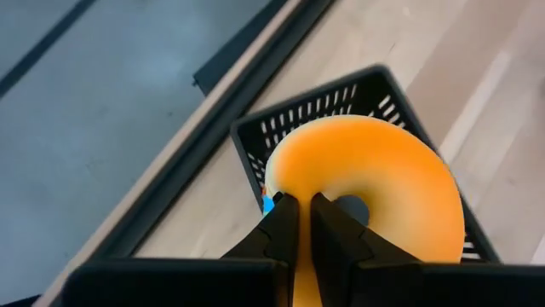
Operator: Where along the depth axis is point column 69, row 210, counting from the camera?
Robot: Around 113.3 centimetres
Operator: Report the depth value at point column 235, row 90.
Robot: Around 23.3 centimetres
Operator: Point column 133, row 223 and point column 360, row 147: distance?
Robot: Around 18.4 centimetres
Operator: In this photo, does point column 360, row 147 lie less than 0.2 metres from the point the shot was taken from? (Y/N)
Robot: Y
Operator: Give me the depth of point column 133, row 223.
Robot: Around 21.1 centimetres
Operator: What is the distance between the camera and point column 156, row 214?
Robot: Around 20.9 centimetres
